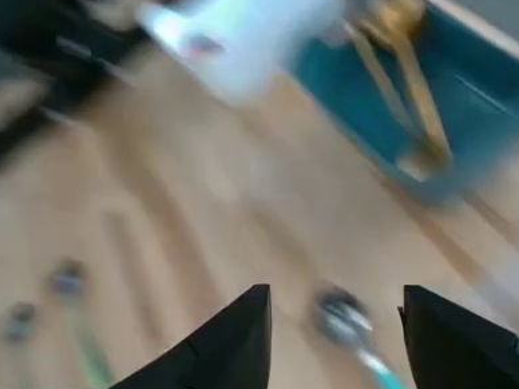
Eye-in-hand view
**Compute the x-y correction (tool frame, no approach) needed to point the gripper at the teal bin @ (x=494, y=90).**
Move 15.8 cm right and 3.4 cm up.

**How far is the teal-handled utensil @ (x=341, y=321) from my fingertips?**
roughly 25.4 cm

**How far in front of the end effector tip, along its axis, is the teal bin?**
About 30.0 cm, forward only.

